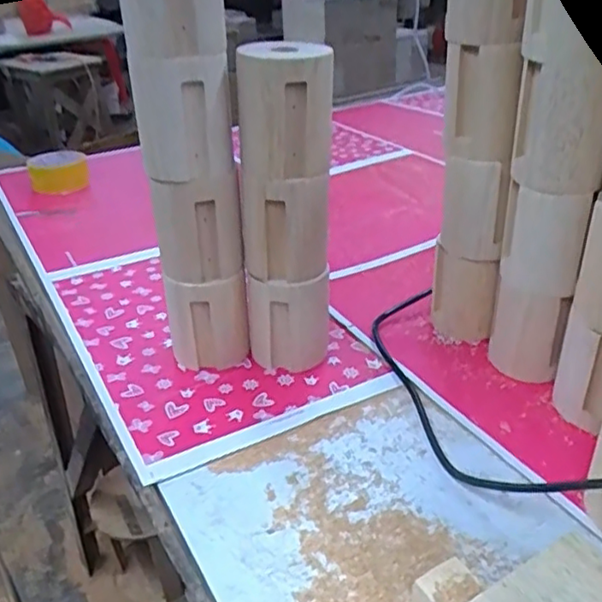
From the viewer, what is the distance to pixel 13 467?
1527mm

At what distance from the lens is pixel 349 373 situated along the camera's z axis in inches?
25.16

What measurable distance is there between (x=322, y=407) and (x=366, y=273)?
0.933ft

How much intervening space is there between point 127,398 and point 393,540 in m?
0.29

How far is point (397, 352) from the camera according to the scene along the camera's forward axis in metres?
0.67

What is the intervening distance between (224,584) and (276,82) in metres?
0.38

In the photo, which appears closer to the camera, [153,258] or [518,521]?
[518,521]

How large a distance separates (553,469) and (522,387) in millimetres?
111

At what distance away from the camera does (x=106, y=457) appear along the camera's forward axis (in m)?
1.10

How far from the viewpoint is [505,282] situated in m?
0.60

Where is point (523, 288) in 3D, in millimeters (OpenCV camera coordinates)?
(204, -11, 583)

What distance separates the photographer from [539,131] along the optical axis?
511mm

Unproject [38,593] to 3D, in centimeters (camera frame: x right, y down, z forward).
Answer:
(-50.0, 55.7, 121.1)

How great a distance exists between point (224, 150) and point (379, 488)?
12.74 inches

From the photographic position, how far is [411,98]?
1.72 meters

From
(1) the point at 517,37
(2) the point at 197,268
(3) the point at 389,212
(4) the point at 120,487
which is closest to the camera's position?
(1) the point at 517,37

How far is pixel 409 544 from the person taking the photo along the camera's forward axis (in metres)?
0.46

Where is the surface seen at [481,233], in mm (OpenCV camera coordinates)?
(176, -66, 622)

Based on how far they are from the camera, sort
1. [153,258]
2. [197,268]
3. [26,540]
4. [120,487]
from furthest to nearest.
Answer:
[26,540] → [120,487] → [153,258] → [197,268]

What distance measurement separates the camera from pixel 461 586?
1.309ft

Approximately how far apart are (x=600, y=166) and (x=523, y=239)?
8.9 cm

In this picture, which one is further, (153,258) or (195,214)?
(153,258)

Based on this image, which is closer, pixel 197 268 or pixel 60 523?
pixel 197 268
